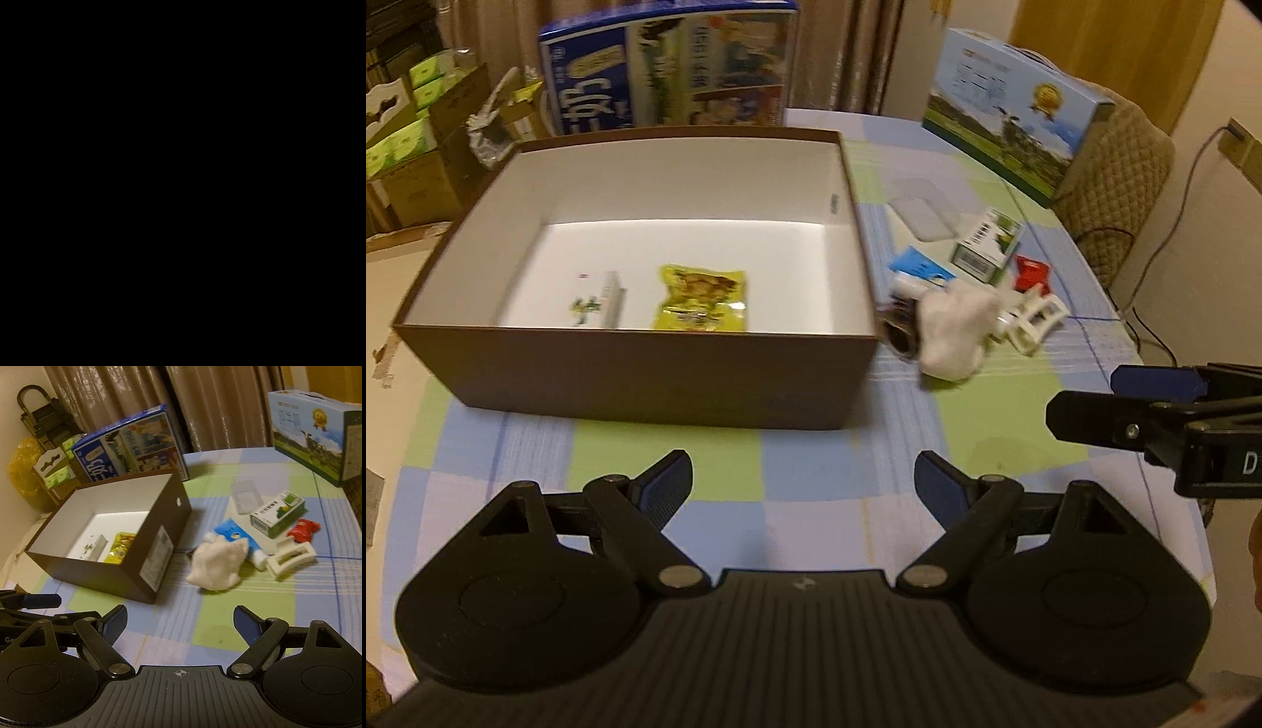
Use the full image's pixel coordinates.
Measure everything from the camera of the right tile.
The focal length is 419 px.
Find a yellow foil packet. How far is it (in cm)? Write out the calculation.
Pixel: (701, 298)
Opposite edges: (666, 297), (744, 301)
Size in the image = sqrt((744 - 666)^2 + (301 - 297)^2) = 78 px
True size: about 6.8 cm
Distance = focal length * true size / size in the image = 419 * 6.8 / 78 = 36.5 cm
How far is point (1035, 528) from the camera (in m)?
0.085
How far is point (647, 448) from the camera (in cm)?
28.7
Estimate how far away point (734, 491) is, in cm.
27.8
